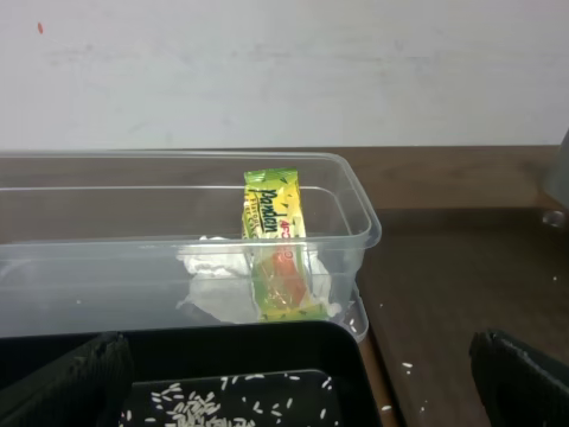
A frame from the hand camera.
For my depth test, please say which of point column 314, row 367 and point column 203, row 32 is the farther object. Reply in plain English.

Point column 203, row 32 is further away.

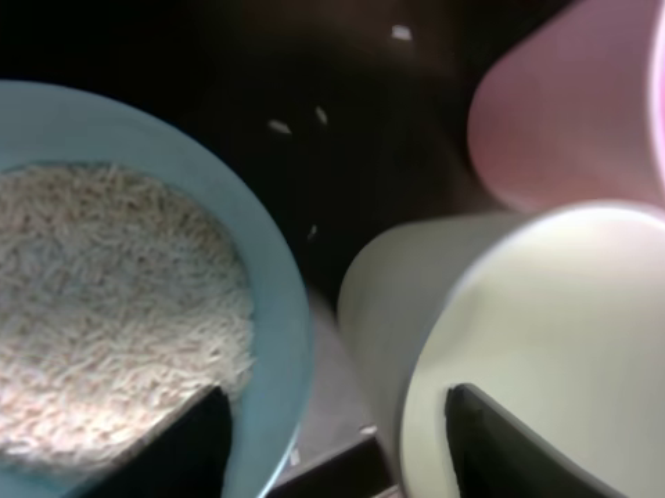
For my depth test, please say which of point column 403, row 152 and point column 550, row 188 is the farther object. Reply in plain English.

Point column 403, row 152 is further away.

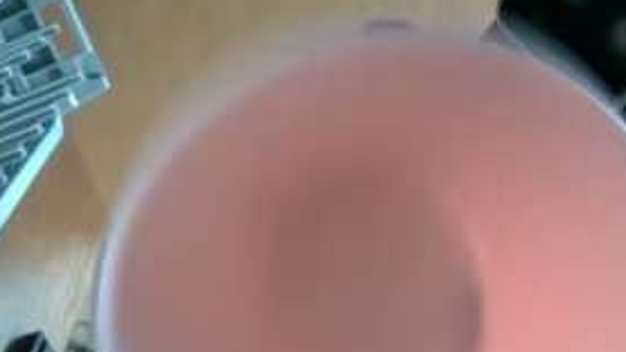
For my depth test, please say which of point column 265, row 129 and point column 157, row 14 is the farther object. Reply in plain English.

Point column 157, row 14 is further away.

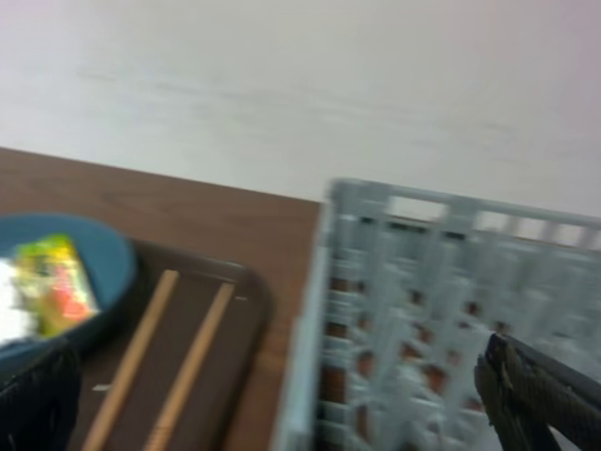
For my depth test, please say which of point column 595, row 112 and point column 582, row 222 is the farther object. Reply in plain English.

Point column 595, row 112 is further away.

